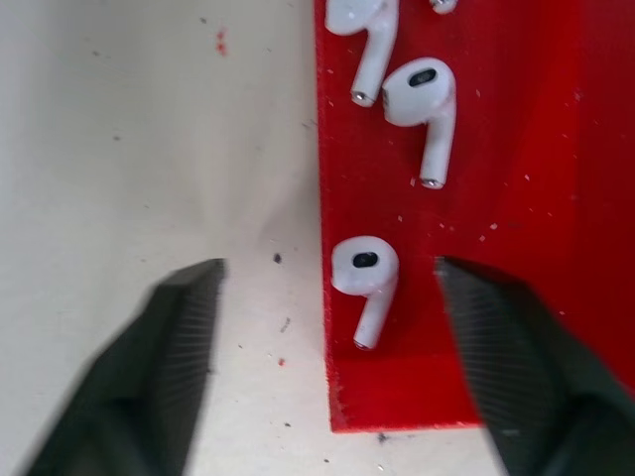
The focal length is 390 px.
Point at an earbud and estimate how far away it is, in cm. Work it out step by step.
Pixel: (364, 260)
Edge pixels: (362, 348), (366, 236)
Size in the image = √((366 − 362)² + (348 − 236)²) = 112 px
True size ≈ 3.2 cm
Distance from the camera = focal length × true size ÷ size in the image = 390 × 3.2 ÷ 112 = 11.1 cm
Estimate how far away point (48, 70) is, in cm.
11.2
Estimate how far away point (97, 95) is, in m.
0.113
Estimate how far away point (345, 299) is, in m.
0.118
